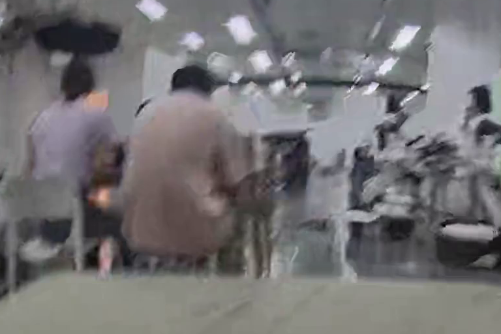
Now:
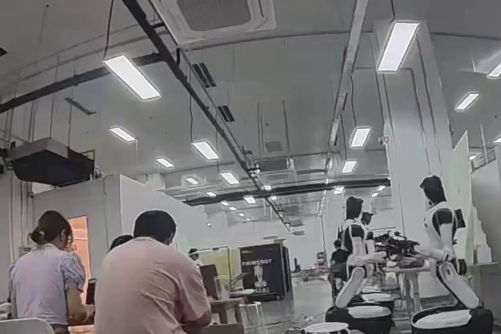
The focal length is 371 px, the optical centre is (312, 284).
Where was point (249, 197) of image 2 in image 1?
[277, 85]
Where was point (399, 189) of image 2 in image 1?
[434, 99]
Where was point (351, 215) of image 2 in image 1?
[388, 111]
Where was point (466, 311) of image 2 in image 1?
[493, 228]
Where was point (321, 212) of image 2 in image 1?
[348, 109]
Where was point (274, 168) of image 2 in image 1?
[308, 58]
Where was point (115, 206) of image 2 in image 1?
[138, 82]
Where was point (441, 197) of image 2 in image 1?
[487, 109]
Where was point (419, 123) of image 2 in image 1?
[470, 35]
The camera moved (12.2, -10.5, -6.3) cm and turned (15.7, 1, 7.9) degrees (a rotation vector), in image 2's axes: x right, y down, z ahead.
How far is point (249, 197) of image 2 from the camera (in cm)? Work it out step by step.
Same point in image 1: (277, 85)
Lens distortion: too large to triangulate
Depth by eye ≈ 704.6 cm
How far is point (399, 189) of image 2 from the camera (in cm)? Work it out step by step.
Same point in image 1: (434, 99)
Lens distortion: too large to triangulate
Depth by eye ≈ 564.3 cm
